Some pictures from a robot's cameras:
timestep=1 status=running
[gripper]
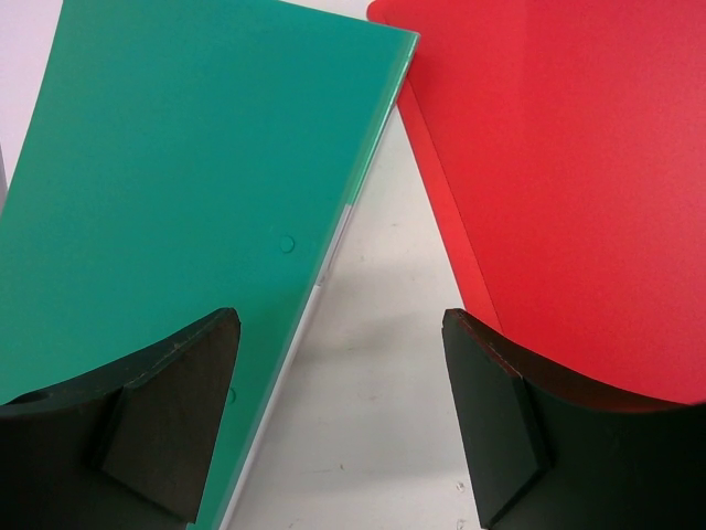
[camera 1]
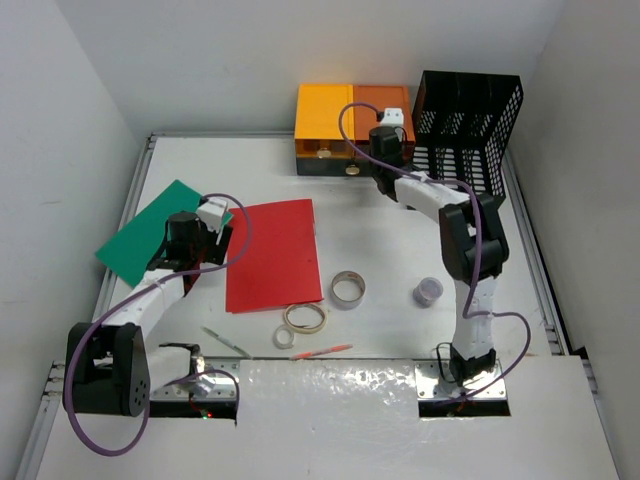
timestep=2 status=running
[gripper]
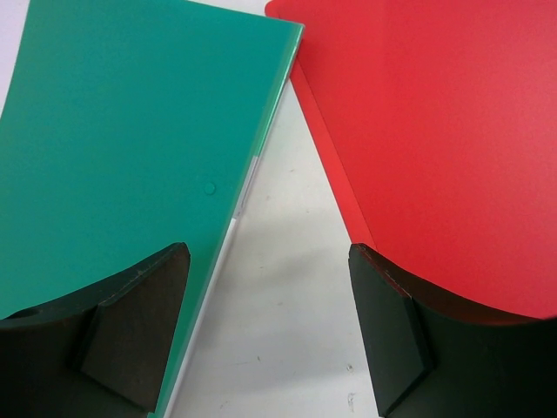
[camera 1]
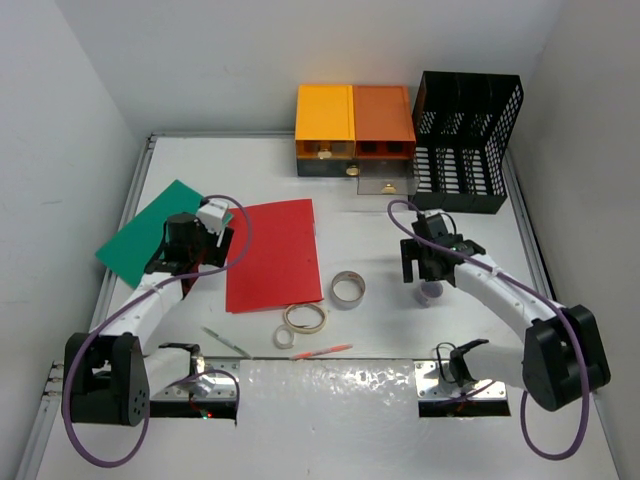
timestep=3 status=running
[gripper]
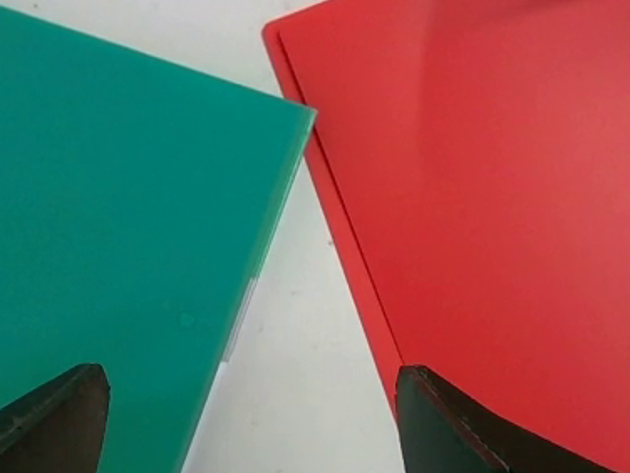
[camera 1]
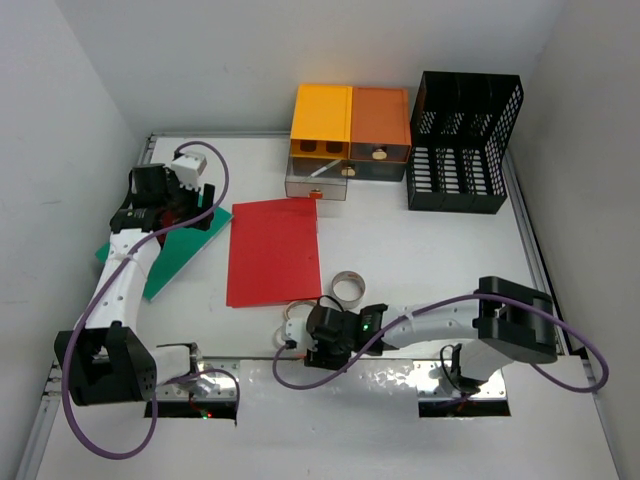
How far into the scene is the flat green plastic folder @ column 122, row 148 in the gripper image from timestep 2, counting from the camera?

Roughly 239mm.

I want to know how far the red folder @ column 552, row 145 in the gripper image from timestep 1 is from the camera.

Estimated at 194mm.

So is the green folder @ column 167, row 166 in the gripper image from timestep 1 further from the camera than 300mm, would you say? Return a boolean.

false

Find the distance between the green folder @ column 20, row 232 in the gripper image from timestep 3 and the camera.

Its depth is about 316mm.

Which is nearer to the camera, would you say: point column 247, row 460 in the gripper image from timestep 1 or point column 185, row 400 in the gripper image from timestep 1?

That's point column 185, row 400 in the gripper image from timestep 1.

